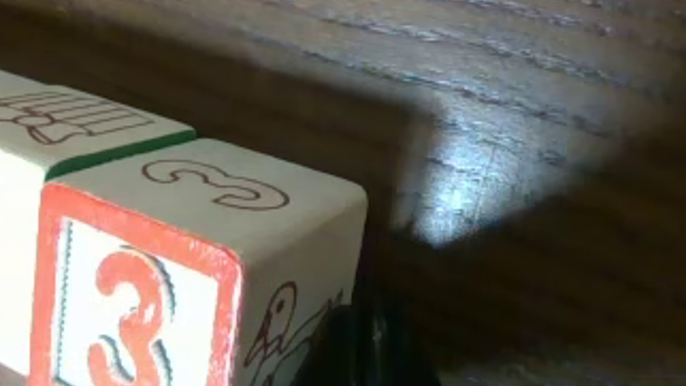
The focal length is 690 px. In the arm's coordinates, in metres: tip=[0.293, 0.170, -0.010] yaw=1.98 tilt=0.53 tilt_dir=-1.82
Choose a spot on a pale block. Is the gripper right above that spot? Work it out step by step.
Pale block: at (199, 233)
Spot straight below the gripper: (354, 363)
Offset right in the picture ≈ -0.006 m
Offset up in the picture ≈ 0.024 m
Picture right, in the arm's axes = (cos(yaw), sin(yaw)) = (cos(1.98), sin(1.98)) = (-0.398, 0.917)
Picture up, in the arm's axes = (-sin(yaw), cos(yaw)) = (-0.917, -0.398)
Move = offset right · picture right + offset up · picture up = -0.006 · (-0.398, 0.917) + 0.024 · (-0.917, -0.398) = (-0.020, -0.015) m
Goal = tip + move = (0.293, 0.170) + (-0.020, -0.015) = (0.273, 0.155) m
Distance to move = √((-0.020)² + (-0.015)²) = 0.025 m
Lined up (within 0.02 m)? 0.025 ≥ 0.02, so no
